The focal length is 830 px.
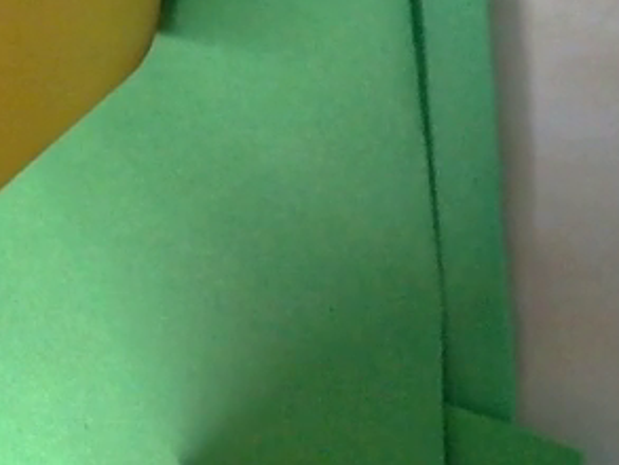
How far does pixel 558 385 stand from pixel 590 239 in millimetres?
12

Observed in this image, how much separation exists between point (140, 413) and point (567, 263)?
48 millimetres

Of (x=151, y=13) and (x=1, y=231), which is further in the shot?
(x=1, y=231)

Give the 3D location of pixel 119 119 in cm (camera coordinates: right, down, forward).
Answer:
(-1.9, -1.1, 8.0)

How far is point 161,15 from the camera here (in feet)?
0.243

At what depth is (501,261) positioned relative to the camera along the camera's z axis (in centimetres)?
6.7

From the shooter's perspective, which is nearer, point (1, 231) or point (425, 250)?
point (425, 250)

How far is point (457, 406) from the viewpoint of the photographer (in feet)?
0.239

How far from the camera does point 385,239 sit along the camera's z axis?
7.1 centimetres

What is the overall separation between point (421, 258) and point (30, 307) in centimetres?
4.8

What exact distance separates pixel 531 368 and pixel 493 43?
0.026 m

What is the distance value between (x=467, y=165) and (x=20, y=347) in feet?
0.194

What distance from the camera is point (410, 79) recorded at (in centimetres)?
6.6

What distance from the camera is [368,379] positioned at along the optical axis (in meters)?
0.076

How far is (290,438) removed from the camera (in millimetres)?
81

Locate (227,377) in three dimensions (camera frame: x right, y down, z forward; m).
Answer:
(-0.008, 0.014, 0.083)

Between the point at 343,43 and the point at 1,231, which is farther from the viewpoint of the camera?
the point at 1,231

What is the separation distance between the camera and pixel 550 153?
6.4cm

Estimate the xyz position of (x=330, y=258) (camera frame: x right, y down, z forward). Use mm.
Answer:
(2, 2, 74)

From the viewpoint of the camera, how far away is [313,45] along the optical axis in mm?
69
